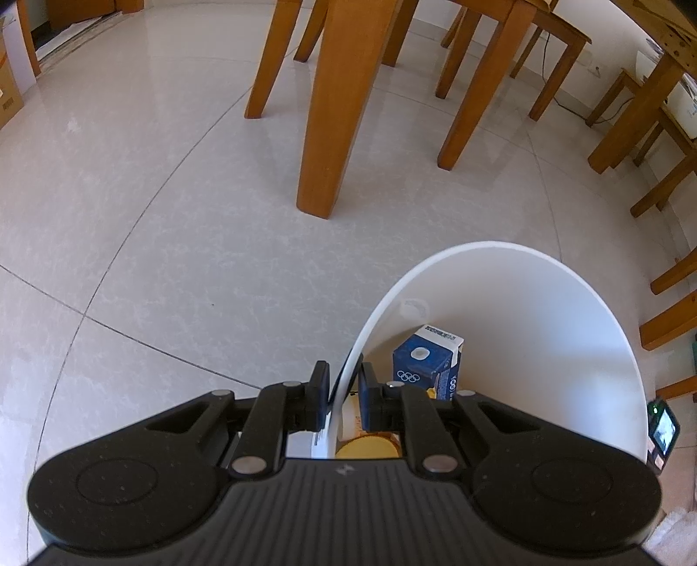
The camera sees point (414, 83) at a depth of 71.3 centimetres.
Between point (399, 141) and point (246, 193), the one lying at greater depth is point (399, 141).
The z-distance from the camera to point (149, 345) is 29.4 centimetres.
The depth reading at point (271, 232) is 39.1 centimetres.
